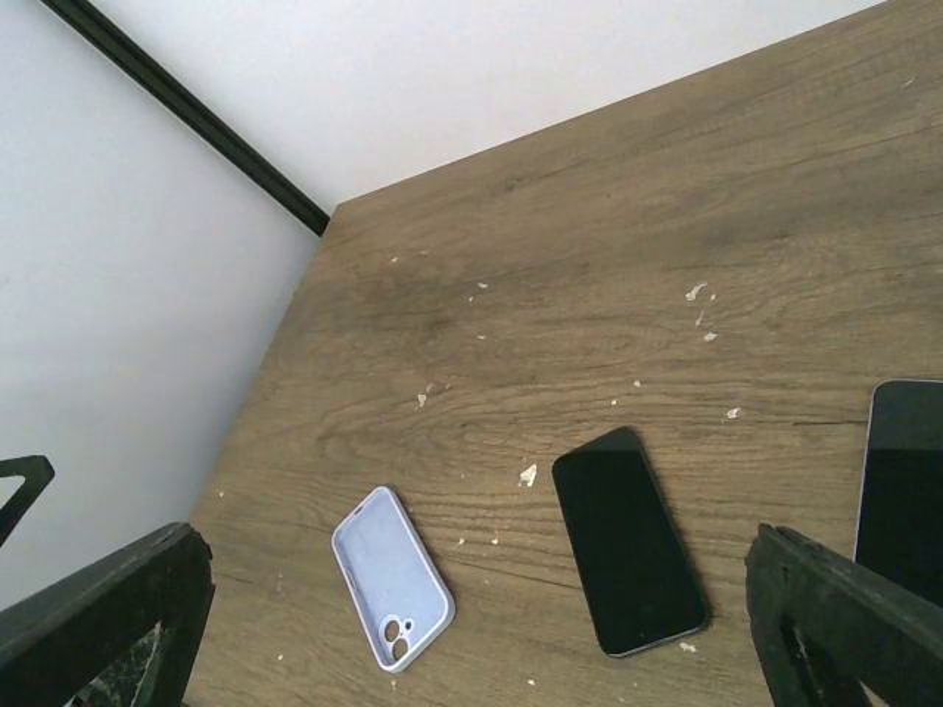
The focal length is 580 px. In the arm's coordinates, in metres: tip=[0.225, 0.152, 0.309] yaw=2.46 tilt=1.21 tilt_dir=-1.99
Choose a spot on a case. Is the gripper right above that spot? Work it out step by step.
Case: at (404, 603)
Where the gripper would land: below the image
Error right in the image: about -0.273 m
Error up in the image: about 0.104 m
Image right, in the arm's axes = (cos(yaw), sin(yaw)) = (cos(2.46), sin(2.46)) = (-0.777, 0.630)
Image up, in the arm's axes = (-sin(yaw), cos(yaw)) = (-0.630, -0.777)
Move = error right * image right + error up * image up = -0.273 * (-0.777, 0.630) + 0.104 * (-0.630, -0.777) = (0.147, -0.253) m
Goal = tip + move = (0.225, 0.152) + (0.147, -0.253) = (0.372, -0.101) m
Distance to move = sqrt(0.147^2 + (-0.253)^2) = 0.293 m
Lined up (within 0.02 m)? 0.293 >= 0.02, so no
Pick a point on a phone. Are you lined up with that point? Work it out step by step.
Phone: at (646, 603)
Where the gripper would land: below the image
Error right in the image: about -0.072 m
Error up in the image: about 0.072 m
Image right, in the arm's axes = (cos(yaw), sin(yaw)) = (cos(2.46), sin(2.46)) = (-0.777, 0.630)
Image up, in the arm's axes = (-sin(yaw), cos(yaw)) = (-0.630, -0.777)
Move = error right * image right + error up * image up = -0.072 * (-0.777, 0.630) + 0.072 * (-0.630, -0.777) = (0.011, -0.101) m
Goal = tip + move = (0.225, 0.152) + (0.011, -0.101) = (0.236, 0.051) m
Distance to move = sqrt(0.011^2 + (-0.101)^2) = 0.102 m
Lined up (within 0.02 m)? 0.102 >= 0.02, so no
